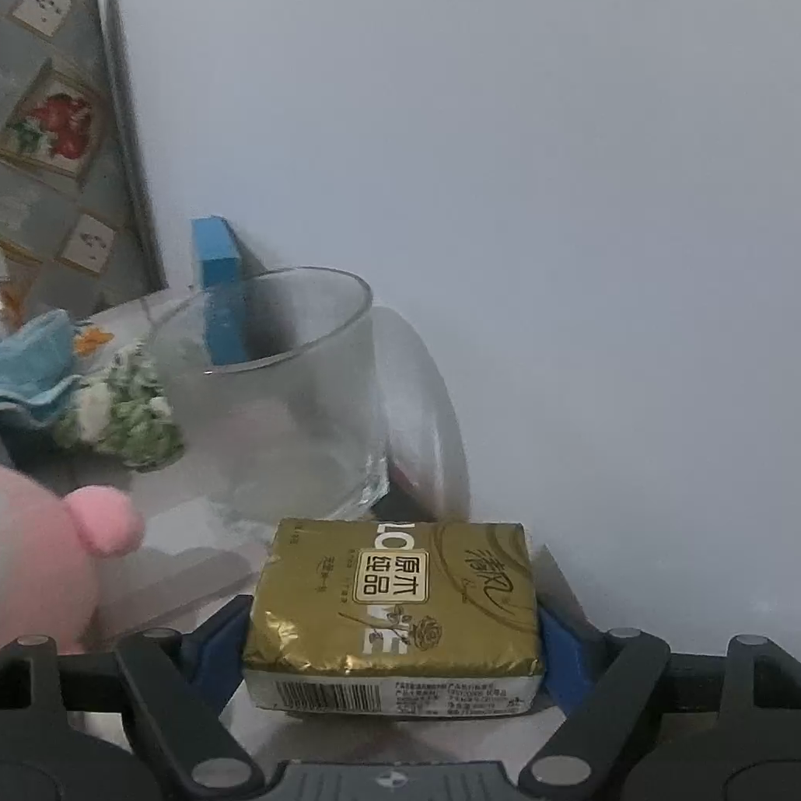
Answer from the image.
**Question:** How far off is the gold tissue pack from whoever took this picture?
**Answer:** 11.6 centimeters

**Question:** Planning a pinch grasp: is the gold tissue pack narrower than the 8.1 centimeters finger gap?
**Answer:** Yes

